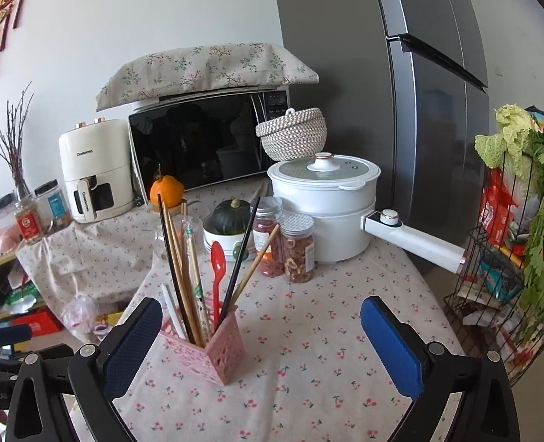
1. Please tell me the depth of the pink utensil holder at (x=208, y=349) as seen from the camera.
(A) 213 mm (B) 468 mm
A
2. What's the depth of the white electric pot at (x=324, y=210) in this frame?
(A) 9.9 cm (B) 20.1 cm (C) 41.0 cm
C
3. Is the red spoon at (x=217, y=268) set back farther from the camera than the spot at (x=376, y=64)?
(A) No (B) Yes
A
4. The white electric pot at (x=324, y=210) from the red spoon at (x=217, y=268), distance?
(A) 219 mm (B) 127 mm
A
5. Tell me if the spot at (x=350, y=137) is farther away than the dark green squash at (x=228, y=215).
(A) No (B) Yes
B
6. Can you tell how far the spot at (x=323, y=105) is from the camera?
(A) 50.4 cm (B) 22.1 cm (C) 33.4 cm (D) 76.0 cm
D
